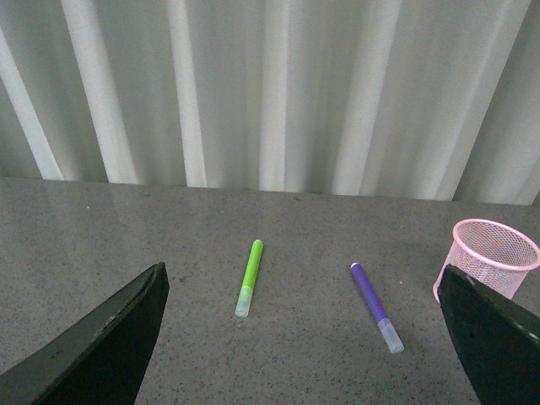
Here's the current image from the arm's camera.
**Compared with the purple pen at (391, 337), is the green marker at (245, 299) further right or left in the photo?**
Left

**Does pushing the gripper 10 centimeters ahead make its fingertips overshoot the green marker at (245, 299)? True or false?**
False

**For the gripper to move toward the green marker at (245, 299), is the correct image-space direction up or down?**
Down

